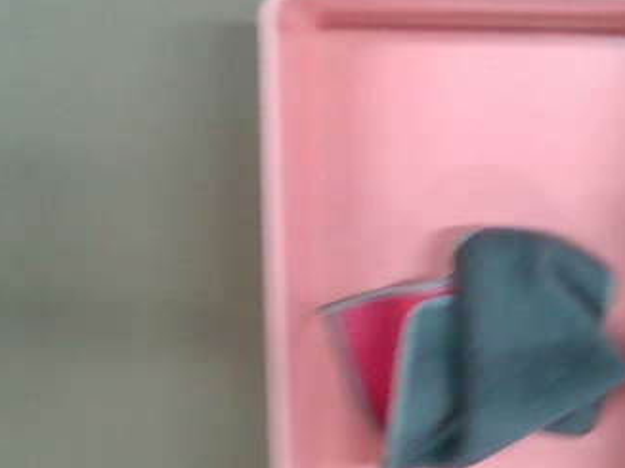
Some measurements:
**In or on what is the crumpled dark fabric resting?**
In a pink tray

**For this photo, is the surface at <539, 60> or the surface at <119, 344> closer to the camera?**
the surface at <539, 60>

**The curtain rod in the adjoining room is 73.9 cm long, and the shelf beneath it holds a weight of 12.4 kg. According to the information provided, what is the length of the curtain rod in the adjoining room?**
The curtain rod is stated to be 73.9 cm long.

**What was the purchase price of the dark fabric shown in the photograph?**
The price of the fabric cannot be determined from the photograph.

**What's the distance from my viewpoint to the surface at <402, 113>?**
around 42.3 centimetres

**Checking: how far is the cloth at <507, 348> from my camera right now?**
around 40.2 centimetres

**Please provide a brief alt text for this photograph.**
Crumpled cloth in a pink tray

